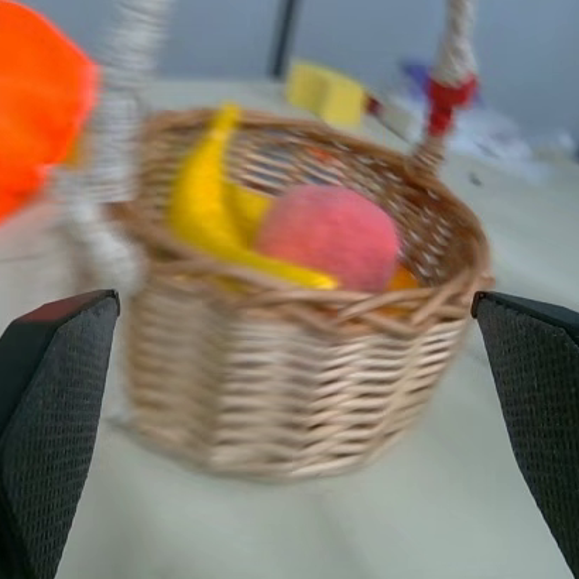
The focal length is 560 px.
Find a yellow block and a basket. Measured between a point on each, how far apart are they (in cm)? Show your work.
Yellow block: pixel (318, 88), depth ≈ 73.4 cm
Basket: pixel (261, 377), depth ≈ 21.5 cm
Gap in the image plane ≈ 29.7 cm
Depth gap = 73.4 - 21.5 = 51.9 cm
Total distance = sqrt(gap in the image plane^2 + depth gap^2) = sqrt(29.7^2 + 51.9^2) = 59.8 cm
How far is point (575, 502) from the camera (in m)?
0.07
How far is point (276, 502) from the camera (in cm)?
23.0
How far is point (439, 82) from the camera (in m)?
0.28
